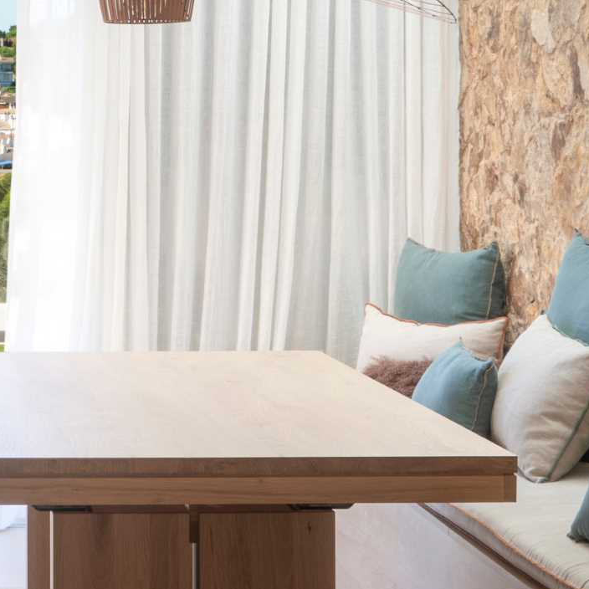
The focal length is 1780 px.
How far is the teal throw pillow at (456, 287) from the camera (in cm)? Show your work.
Opposite edges: (395, 281), (506, 281)
Actual size: about 35.9 cm
Size in pixels = 506 - 395 = 111 px
Depth = focal length * actual size / size in pixels = 1780 * 35.9 / 111 = 575.7 cm
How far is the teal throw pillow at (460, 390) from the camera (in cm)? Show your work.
Opposite edges: (414, 389), (490, 430)
Actual size: about 23.4 cm
Size in pixels = sqrt((490 - 414)^2 + (430 - 389)^2) = 86 px
Depth = focal length * actual size / size in pixels = 1780 * 23.4 / 86 = 484.3 cm
